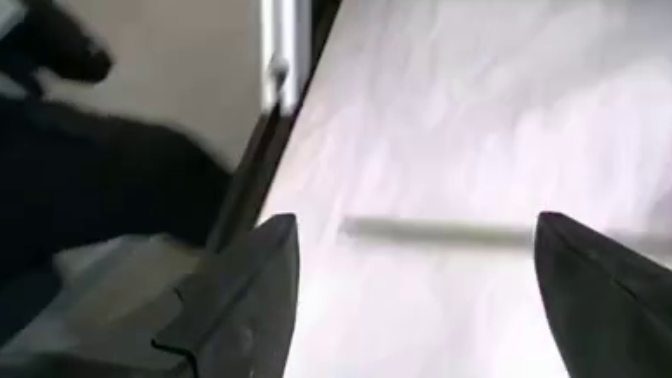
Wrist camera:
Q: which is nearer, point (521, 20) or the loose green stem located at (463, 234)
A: the loose green stem located at (463, 234)
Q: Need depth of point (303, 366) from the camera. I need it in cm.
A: ~22.2cm
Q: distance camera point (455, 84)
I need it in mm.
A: ~263mm
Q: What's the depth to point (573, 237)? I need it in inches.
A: ~3.6in
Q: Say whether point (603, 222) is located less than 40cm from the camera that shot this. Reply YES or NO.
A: YES
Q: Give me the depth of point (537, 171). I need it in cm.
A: ~23.3cm
